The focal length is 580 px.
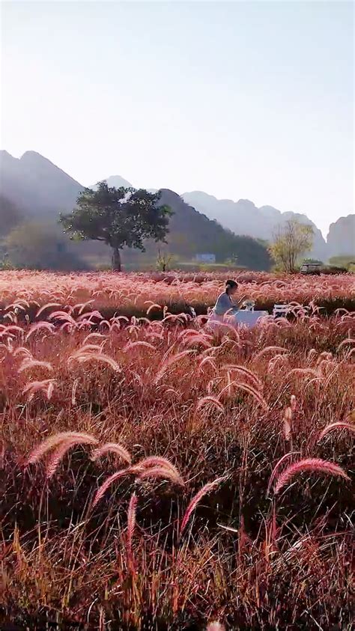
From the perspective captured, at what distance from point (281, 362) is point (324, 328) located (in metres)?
2.65

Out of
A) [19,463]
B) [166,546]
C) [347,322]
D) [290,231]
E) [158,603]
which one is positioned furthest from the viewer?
[290,231]

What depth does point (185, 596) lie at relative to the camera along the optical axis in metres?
1.84

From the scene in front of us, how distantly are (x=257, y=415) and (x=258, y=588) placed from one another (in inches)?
61.9

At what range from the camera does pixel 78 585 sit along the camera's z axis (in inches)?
74.3

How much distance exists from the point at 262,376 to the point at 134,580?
9.05 ft

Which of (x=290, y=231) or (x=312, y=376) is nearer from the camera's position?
(x=312, y=376)

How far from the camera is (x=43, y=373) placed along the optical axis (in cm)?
438

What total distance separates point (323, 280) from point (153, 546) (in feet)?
55.2

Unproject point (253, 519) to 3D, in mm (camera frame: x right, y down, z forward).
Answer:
(337, 902, 2553)

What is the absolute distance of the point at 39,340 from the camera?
597 centimetres

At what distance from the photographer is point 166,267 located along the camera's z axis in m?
36.1

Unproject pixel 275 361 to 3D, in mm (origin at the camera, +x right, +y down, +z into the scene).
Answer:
(762, 362, 4492)

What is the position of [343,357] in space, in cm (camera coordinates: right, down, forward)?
(165, 42, 572)

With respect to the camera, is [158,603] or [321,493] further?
[321,493]

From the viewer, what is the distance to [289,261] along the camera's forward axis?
4144 cm

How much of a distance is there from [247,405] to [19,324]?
5031mm

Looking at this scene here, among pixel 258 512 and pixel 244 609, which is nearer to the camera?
pixel 244 609

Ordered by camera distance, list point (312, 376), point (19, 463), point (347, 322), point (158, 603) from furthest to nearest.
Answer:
1. point (347, 322)
2. point (312, 376)
3. point (19, 463)
4. point (158, 603)

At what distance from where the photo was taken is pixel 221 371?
450cm

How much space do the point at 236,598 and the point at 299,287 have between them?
10.8 m

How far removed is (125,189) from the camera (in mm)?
41094

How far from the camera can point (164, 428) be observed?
327 cm
